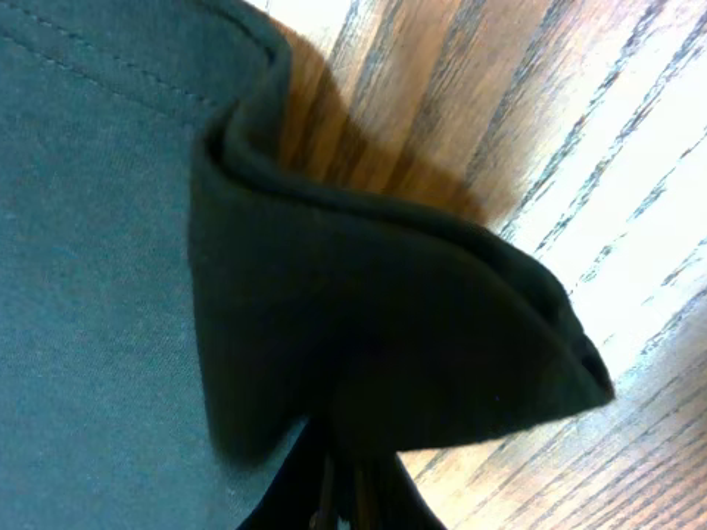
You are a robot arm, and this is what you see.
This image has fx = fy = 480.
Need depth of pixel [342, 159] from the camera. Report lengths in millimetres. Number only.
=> 85
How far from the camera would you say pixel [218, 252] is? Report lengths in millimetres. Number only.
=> 90
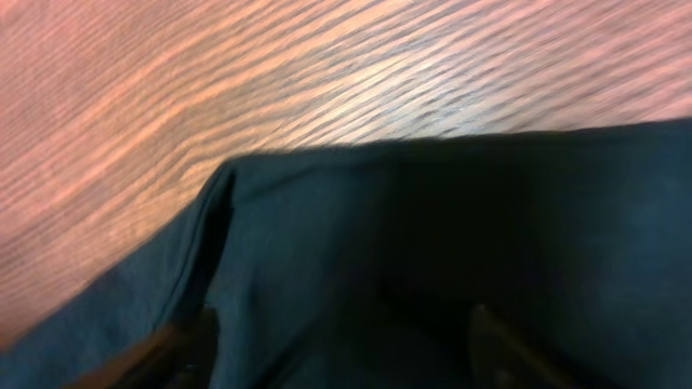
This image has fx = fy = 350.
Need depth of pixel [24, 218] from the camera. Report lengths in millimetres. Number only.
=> 147
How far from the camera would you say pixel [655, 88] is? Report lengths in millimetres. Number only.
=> 90
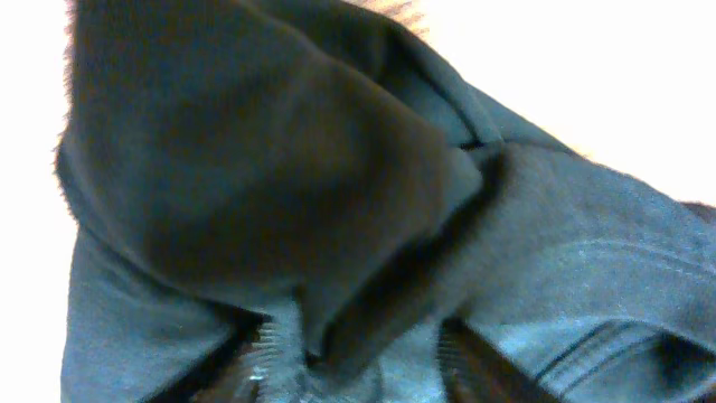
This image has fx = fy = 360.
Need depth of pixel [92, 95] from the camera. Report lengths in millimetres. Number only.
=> 92
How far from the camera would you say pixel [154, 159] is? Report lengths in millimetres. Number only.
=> 92
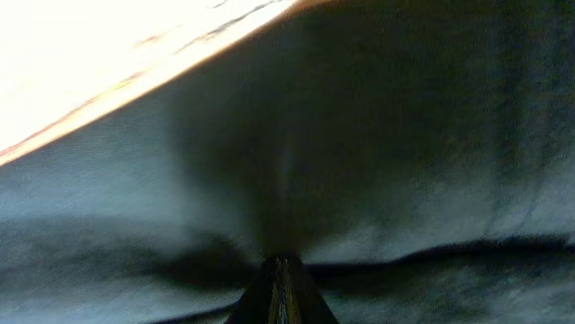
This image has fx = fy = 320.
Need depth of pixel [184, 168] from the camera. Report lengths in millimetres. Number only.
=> 91
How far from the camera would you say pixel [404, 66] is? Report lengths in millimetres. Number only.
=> 74
